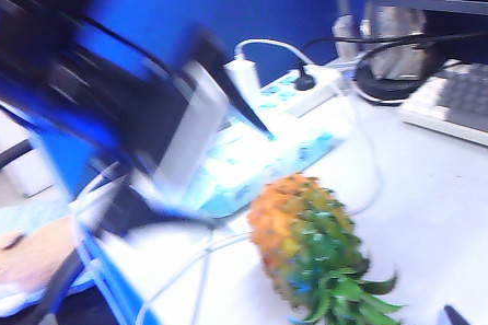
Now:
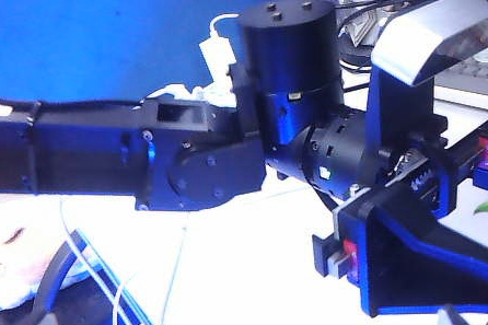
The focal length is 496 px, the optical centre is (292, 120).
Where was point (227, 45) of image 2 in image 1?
[252, 68]
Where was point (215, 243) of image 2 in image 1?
[238, 267]
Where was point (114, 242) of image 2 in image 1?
[134, 259]
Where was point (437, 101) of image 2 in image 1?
[459, 140]
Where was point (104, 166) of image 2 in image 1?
moved
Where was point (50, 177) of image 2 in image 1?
moved
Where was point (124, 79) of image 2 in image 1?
hidden
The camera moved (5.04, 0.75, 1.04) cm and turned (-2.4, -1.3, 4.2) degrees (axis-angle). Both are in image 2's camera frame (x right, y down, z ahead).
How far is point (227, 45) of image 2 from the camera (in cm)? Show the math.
In image 1: (252, 68)
Lens distortion: small
Corrected for the turn = (252, 68) rotated by (2.4, 1.3, -4.2) degrees = (259, 50)
Disparity in x = 259 - 227 = 32 px
Pixels from centre = 259 - 292 = -33 px
Depth = (focal length * move right - pixels from centre * move ahead) / disparity = (496 * 5.04 - (-33) * 1.04) / 32 = (2499.84 - (-34.32)) / 32 = 2534.16 / 32 = 79.2 cm
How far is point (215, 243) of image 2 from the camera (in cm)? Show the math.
In image 1: (238, 267)
Lens distortion: small
Corrected for the turn = (238, 267) rotated by (2.4, 1.3, -4.2) degrees = (260, 248)
Disparity in x = 260 - 215 = 45 px
Pixels from centre = 260 - 292 = -32 px
Depth = (focal length * move right - pixels from centre * move ahead) / disparity = (496 * 5.04 - (-32) * 1.04) / 45 = (2499.84 - (-33.28)) / 45 = 2533.12 / 45 = 56.3 cm
